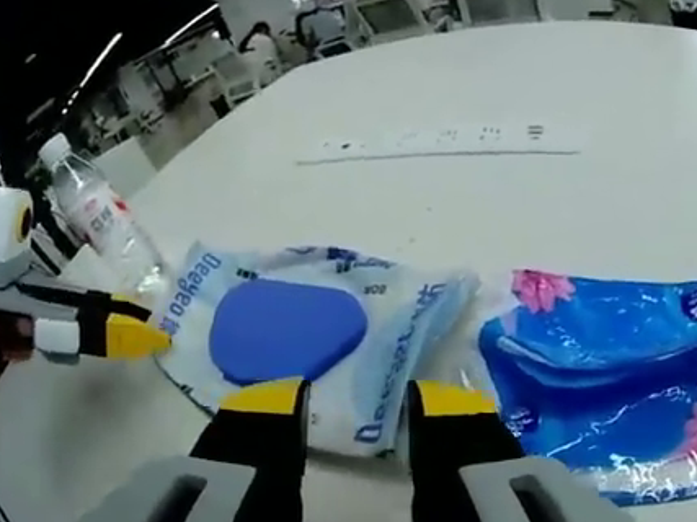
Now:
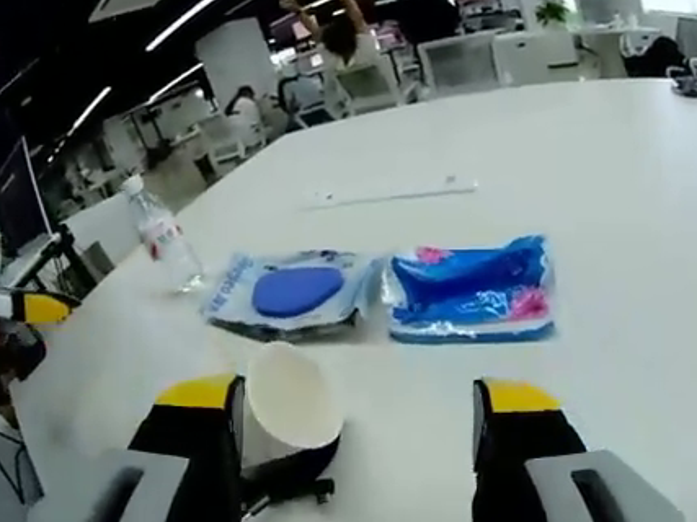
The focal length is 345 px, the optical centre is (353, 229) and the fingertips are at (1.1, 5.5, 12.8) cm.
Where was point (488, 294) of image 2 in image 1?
[654, 406]
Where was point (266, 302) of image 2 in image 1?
[232, 352]
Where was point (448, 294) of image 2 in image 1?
[580, 404]
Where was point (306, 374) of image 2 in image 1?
out of view
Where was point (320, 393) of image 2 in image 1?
out of view
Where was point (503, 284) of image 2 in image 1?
[674, 384]
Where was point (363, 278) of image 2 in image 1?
[408, 330]
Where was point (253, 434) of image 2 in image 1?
out of view
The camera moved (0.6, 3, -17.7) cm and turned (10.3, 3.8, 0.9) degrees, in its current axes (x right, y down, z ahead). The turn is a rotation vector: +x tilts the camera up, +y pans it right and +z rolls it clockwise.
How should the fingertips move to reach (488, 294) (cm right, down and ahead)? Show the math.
Same point in image 1: (654, 406)
Lens distortion: too large to triangulate
Depth by eye ≈ 25.3 cm
Right of the camera ≈ 10.6 cm
Down from the camera ≈ 5.1 cm
Offset = (right, down, depth) - fingertips = (10.6, 5.1, 25.3) - (1.1, 5.5, 12.8) = (9.5, -0.4, 12.5) cm
Between the fingers? no
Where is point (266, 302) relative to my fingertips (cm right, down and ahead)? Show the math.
Same point in image 1: (232, 352)
Lens distortion: noticeable, but triangulation still works here
With the camera's turn undone = (232, 352) rotated by (-10.3, -3.8, -0.9) degrees = (196, 435)
Shift in y = 435 - 302 = 133 px
Pixels from centre = 435 - 229 = 206 px
Depth = (focal length × move down - pixels from centre × move ahead) / shift = (345 × 3 - 206 × (-17.7)) / 133 = (1035 - (-3646.2)) / 133 = 4681.2 / 133 = 35.2 cm
Right of the camera ≈ -9.2 cm
Down from the camera ≈ 7.7 cm
Offset = (right, down, depth) - fingertips = (-9.2, 7.7, 35.2) - (1.1, 5.5, 12.8) = (-10.3, 2.2, 22.4) cm
Between the fingers? no
